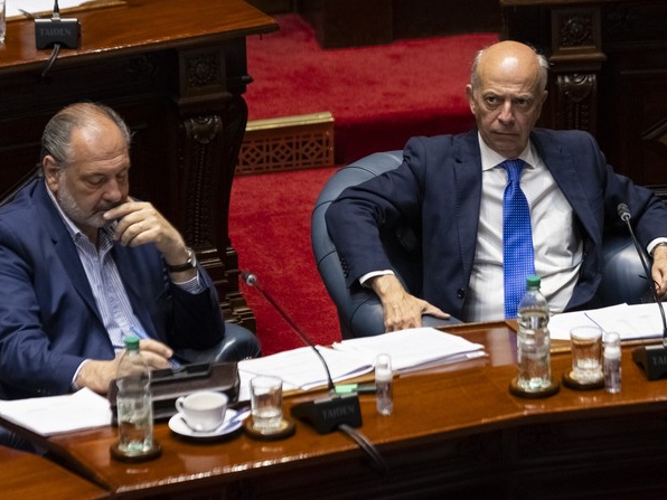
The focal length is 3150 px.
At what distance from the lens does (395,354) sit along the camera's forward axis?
6.43 meters

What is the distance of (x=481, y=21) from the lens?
14.7 meters

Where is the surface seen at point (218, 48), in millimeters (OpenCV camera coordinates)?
(-340, -598, 9334)

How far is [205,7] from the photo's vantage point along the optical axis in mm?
9708

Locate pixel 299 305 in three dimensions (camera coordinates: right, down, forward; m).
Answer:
(-0.11, 0.18, 10.16)

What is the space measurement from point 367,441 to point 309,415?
0.52ft

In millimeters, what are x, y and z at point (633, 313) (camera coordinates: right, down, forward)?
(650, 138, 6808)

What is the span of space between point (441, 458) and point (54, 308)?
110 centimetres

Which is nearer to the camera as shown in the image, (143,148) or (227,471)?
(227,471)

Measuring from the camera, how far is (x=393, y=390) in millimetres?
6095

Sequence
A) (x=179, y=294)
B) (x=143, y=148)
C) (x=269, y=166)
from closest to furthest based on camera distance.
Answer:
1. (x=179, y=294)
2. (x=143, y=148)
3. (x=269, y=166)

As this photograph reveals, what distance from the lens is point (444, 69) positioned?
13.8m

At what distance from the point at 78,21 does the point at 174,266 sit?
2.11 meters

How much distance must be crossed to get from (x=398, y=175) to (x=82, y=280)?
112 centimetres

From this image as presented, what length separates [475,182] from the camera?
7.70 metres

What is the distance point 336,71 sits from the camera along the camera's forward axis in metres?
13.8

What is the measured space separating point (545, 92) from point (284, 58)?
643 cm

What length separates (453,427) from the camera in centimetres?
577

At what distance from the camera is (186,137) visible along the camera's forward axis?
9372 millimetres

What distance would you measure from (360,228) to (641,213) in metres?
0.86

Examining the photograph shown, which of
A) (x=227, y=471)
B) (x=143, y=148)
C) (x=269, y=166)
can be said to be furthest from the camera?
(x=269, y=166)

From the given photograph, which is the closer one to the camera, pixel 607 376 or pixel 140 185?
pixel 607 376

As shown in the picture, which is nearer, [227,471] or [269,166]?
[227,471]
